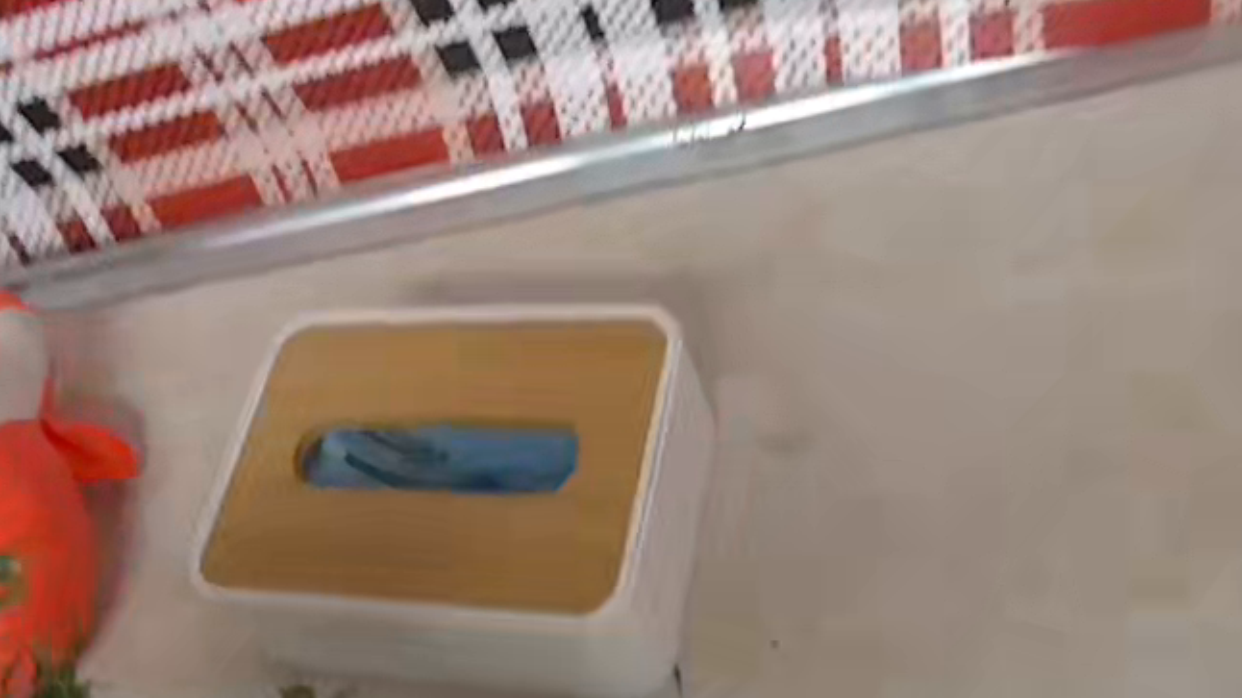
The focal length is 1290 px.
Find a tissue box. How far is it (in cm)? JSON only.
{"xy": [404, 548], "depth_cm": 46.2}
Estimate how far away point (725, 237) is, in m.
0.568
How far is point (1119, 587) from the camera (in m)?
0.428
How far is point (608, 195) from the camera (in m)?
0.618
